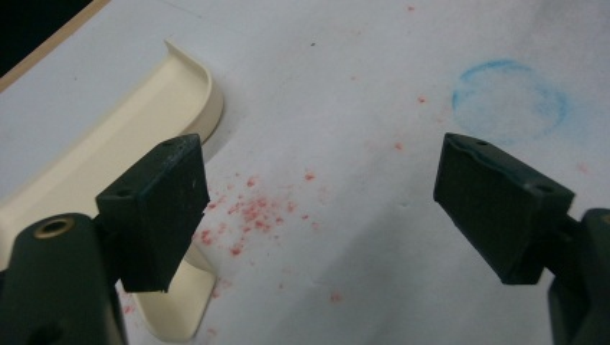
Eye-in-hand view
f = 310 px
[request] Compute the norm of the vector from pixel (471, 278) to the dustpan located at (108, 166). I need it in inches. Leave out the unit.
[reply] 8.7
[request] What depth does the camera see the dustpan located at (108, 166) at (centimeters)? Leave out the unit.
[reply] 20.9
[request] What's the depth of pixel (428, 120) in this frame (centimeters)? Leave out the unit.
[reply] 15.2
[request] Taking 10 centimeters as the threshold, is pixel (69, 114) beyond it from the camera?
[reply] yep
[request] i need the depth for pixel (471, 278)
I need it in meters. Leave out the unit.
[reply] 0.117
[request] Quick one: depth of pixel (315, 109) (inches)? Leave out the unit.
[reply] 7.0
